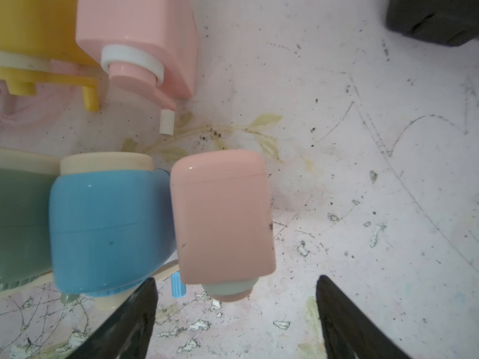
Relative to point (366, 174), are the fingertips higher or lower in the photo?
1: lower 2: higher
1
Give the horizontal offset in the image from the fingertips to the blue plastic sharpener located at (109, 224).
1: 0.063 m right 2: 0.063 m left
2
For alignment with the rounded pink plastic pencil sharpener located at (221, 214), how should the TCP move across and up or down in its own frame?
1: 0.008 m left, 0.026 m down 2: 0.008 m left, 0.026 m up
2
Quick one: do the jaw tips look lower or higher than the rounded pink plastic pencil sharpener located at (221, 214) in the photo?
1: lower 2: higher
1
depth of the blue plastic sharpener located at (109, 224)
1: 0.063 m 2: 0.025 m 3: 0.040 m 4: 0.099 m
4
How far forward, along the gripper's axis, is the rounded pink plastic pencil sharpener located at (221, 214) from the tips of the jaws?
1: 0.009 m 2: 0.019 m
2
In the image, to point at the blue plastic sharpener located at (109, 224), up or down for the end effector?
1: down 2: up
2
